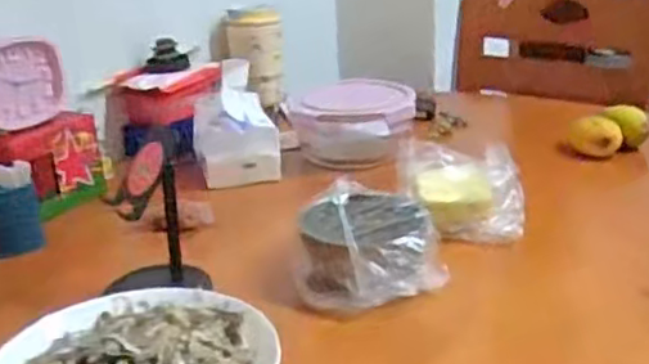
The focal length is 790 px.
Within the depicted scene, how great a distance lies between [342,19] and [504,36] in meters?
0.352

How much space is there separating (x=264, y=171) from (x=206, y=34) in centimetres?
48.4

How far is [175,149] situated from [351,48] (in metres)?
0.647

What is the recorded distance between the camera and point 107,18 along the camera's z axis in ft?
4.187

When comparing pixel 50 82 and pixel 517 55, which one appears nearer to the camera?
pixel 50 82

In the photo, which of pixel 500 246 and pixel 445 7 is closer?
pixel 500 246

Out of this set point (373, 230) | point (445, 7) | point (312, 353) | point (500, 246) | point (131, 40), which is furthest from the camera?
point (445, 7)

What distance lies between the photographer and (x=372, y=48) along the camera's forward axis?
1.566 m

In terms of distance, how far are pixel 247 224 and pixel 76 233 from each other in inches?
6.86

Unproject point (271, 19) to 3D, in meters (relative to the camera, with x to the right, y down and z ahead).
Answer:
(-0.083, -0.257, 1.246)

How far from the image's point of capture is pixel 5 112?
0.876 meters

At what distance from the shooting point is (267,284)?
2.362ft

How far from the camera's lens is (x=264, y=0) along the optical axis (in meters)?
1.405

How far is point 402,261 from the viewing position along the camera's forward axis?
666mm

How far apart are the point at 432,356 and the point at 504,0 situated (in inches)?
46.88

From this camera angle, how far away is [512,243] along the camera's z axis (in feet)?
2.521

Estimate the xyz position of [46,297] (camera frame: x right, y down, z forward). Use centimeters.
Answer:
(-25.7, 10.7, 73.4)

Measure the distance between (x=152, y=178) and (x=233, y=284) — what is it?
0.416 feet

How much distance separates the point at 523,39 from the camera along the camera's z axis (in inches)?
64.67

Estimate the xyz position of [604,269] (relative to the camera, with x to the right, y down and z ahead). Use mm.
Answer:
(245, 76, 685)

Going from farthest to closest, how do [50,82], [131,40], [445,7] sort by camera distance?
[445,7] > [131,40] > [50,82]

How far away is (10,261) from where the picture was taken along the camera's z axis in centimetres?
75.5

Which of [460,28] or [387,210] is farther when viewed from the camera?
[460,28]
